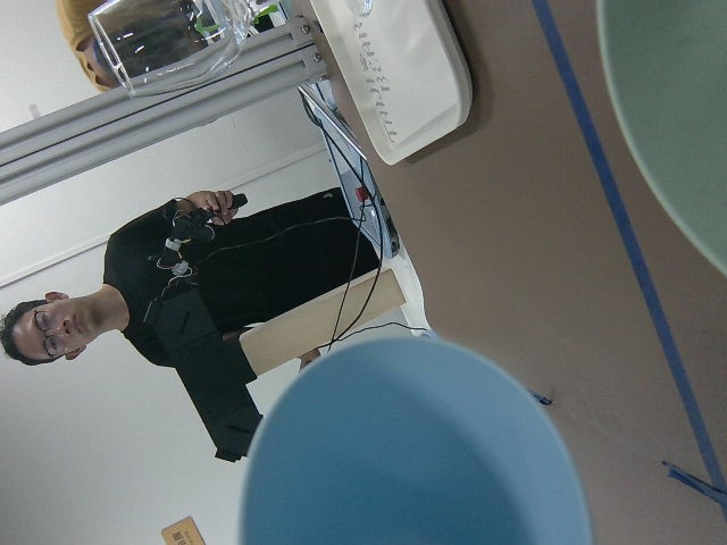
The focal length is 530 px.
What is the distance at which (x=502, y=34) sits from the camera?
0.905ft

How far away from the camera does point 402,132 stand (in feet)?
1.536

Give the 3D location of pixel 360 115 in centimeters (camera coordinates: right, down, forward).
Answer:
(-0.3, -15.8, 52.0)

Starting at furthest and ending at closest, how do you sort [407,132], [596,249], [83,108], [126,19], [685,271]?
1. [83,108]
2. [407,132]
3. [126,19]
4. [596,249]
5. [685,271]

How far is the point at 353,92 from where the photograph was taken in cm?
51.7

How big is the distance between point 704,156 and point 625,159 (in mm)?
94

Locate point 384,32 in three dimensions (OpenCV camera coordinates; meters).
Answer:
(0.016, -0.189, 0.410)

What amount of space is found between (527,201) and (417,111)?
5.44 inches

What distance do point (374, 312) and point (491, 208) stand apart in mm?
878

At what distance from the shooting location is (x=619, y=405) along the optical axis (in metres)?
0.335

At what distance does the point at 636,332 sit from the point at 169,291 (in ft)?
3.572

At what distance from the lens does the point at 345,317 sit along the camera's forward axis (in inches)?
48.53

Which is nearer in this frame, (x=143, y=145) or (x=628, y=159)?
(x=628, y=159)

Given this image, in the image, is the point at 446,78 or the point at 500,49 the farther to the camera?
the point at 446,78

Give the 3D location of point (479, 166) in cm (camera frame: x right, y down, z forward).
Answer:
(8.0, -7.6, 36.7)

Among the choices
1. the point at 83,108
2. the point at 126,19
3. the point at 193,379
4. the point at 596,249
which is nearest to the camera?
the point at 596,249

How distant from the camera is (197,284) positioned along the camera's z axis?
1207mm

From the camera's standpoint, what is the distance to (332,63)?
56.4 cm

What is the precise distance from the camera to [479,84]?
31.9cm

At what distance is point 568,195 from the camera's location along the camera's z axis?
0.286 meters

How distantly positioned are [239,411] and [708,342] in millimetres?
1124

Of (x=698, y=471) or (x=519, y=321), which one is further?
(x=519, y=321)

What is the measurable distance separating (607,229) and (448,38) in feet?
0.473
